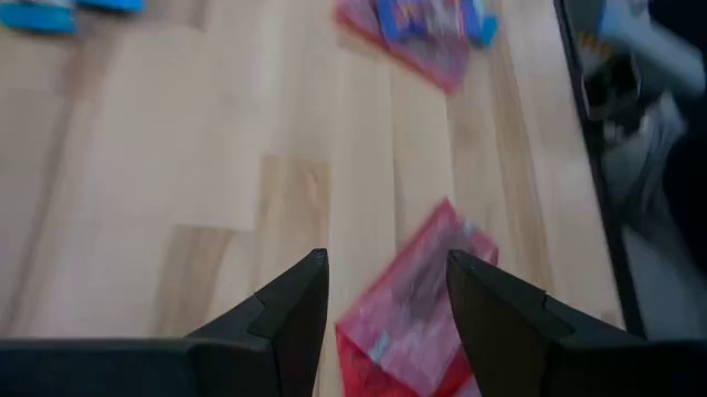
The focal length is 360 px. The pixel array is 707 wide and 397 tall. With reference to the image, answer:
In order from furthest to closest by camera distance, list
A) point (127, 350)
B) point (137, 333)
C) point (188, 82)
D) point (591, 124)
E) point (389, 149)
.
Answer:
point (591, 124) → point (389, 149) → point (188, 82) → point (137, 333) → point (127, 350)

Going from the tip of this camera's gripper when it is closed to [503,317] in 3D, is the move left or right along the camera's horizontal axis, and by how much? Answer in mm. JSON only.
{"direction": "right", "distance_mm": 20}

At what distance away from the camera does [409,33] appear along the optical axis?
273 millimetres

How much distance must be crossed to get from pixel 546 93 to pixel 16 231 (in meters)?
0.380

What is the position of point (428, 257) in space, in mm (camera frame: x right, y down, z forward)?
(46, 36, 228)

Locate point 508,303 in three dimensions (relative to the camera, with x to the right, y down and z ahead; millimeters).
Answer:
(30, 20, 71)

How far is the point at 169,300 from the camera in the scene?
177mm

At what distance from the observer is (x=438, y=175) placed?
25.3 cm

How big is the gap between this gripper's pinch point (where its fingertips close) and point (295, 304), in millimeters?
45

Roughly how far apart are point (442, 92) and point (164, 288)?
231 mm

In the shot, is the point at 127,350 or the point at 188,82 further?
the point at 188,82

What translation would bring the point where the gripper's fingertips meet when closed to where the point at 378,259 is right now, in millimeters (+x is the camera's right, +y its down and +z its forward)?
(3, 16, 111)

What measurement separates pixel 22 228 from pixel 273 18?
190mm

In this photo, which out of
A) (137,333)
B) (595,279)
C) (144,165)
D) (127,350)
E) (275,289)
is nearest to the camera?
(127,350)

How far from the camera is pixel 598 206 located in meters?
0.299

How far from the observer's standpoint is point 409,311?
0.212m

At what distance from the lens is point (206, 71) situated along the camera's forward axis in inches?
8.62

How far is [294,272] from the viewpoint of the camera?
0.087 meters

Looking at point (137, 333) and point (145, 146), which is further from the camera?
point (145, 146)

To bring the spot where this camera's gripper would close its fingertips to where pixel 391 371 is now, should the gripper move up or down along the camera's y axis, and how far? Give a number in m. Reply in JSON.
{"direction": "down", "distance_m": 0.074}

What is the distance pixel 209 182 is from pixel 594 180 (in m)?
0.308

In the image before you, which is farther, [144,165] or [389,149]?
[389,149]

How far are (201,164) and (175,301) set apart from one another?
0.075 metres

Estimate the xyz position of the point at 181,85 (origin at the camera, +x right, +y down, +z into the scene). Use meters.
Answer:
(-0.104, -0.069, 0.211)

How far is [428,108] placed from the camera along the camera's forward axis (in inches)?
10.56

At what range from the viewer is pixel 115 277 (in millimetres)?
172

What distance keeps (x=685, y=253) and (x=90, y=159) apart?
45.8cm
